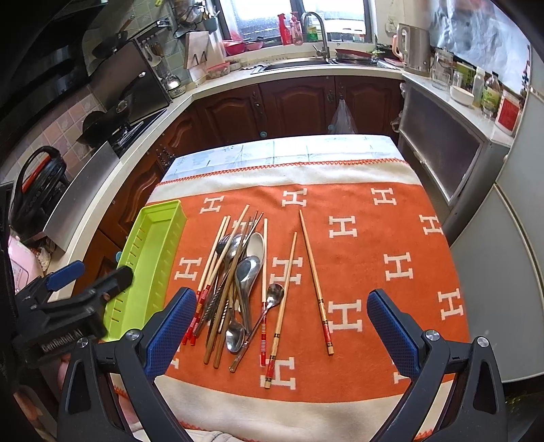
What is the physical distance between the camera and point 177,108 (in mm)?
719

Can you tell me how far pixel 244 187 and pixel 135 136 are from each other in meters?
0.60

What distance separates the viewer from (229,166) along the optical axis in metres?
0.50

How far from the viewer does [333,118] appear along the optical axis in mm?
940

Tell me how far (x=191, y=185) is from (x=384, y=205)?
437 millimetres

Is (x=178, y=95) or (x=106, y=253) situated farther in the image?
(x=178, y=95)

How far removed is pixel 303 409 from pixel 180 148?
3.238 ft

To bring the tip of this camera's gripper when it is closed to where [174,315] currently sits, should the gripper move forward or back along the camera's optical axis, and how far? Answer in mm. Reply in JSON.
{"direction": "back", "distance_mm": 43}

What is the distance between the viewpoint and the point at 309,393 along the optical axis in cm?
20.3

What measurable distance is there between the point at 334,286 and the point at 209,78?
1409 millimetres

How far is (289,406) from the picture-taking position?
195 mm

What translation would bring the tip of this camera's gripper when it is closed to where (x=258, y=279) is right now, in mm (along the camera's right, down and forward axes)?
(-35, 33, 180)

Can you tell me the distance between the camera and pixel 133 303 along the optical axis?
1.013 feet

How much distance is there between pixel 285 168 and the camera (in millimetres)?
447

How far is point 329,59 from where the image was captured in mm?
942

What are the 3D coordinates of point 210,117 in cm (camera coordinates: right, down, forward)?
(-38.0, -62.2, 94.9)

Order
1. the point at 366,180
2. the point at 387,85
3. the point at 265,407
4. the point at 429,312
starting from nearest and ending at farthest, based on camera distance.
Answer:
the point at 265,407, the point at 429,312, the point at 366,180, the point at 387,85

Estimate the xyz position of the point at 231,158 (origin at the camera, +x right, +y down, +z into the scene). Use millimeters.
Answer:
(-134, -201, 523)

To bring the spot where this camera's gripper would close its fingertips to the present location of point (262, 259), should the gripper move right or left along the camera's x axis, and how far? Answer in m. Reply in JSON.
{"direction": "left", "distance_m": 0.028}

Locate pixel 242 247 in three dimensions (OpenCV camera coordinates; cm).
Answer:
(-6.2, 2.2, 32.8)

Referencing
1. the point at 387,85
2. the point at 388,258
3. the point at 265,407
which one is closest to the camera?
the point at 265,407

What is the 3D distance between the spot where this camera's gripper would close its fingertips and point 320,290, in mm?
168

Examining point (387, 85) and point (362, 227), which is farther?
point (387, 85)

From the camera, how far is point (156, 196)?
0.49 m

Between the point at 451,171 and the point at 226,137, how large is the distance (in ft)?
3.61

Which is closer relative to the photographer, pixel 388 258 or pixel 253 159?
pixel 388 258

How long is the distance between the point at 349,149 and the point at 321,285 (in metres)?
0.35
